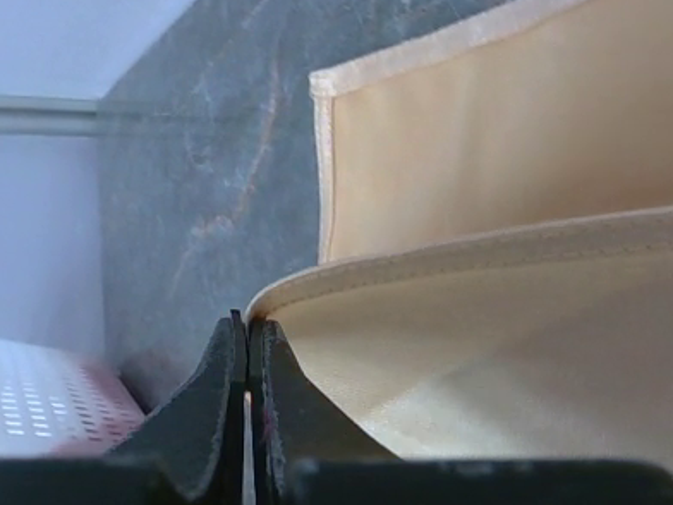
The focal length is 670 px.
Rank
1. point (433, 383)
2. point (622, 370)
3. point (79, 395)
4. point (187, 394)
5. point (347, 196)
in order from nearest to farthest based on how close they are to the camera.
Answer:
point (187, 394) < point (622, 370) < point (433, 383) < point (347, 196) < point (79, 395)

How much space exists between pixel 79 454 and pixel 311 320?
8.88 inches

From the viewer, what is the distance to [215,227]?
1.045 ft

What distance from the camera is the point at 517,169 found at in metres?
0.16

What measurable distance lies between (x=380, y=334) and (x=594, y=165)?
65 mm

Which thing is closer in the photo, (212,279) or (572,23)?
(572,23)

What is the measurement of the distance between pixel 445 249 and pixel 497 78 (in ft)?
0.14

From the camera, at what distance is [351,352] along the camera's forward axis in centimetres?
17.7

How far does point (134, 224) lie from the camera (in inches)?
17.72

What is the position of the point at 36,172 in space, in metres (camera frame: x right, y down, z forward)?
(-0.277, -0.074, 0.593)

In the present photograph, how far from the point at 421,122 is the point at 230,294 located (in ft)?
0.49

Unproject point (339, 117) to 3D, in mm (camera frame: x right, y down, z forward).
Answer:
(0, -44, 220)

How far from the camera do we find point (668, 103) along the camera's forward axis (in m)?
0.13

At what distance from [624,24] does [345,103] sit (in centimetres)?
9.8

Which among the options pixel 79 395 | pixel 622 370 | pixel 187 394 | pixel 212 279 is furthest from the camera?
pixel 79 395

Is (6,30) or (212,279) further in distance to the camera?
(6,30)

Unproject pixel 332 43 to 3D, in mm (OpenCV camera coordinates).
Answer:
(-2, -70, 224)

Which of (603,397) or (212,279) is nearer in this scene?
(603,397)

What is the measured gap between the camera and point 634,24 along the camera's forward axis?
13.2cm

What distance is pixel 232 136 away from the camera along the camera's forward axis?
298 mm

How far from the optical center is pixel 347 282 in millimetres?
171

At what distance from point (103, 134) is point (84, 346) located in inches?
8.31

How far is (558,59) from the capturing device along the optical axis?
0.15m
